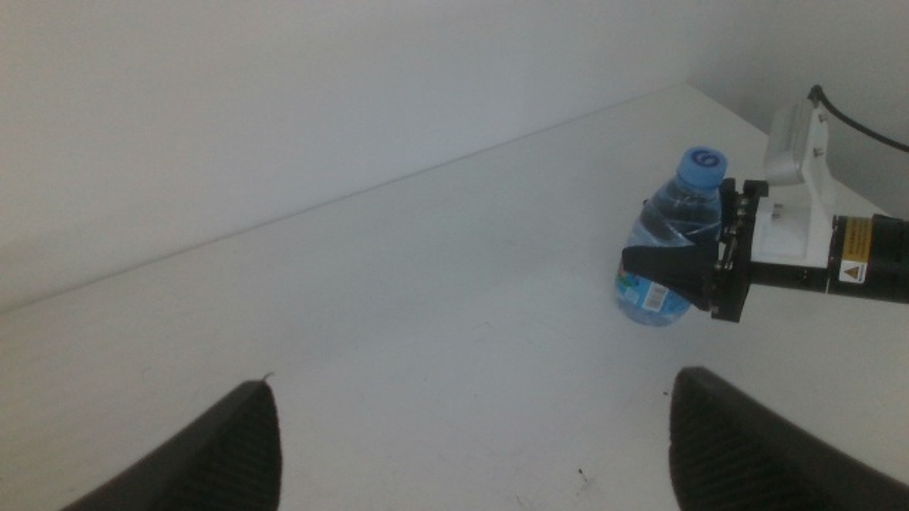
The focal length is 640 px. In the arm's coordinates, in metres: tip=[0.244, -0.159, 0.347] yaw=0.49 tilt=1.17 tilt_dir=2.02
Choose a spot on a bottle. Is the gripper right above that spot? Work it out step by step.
Bottle: pixel (679, 220)
Where the gripper would land: below the picture
Gap right in the picture ≈ 0.180 m
Gap up in the picture ≈ 0.294 m
Picture right, in the arm's axes = (cos(yaw), sin(yaw)) = (cos(0.49), sin(0.49)) = (0.882, 0.471)
Picture up, in the arm's axes = (-sin(yaw), cos(yaw)) = (-0.471, 0.882)
Move = gap right × picture right + gap up × picture up = 0.180 × (0.882, 0.471) + 0.294 × (-0.471, 0.882) = (0.020, 0.344) m
Target = tip + move = (0.244, -0.159) + (0.020, 0.344) = (0.264, 0.185) m
Length of the move = √(0.020² + 0.344²) = 0.345 m
Lined up (within 0.02 m)? 0.345 ≥ 0.02, so no
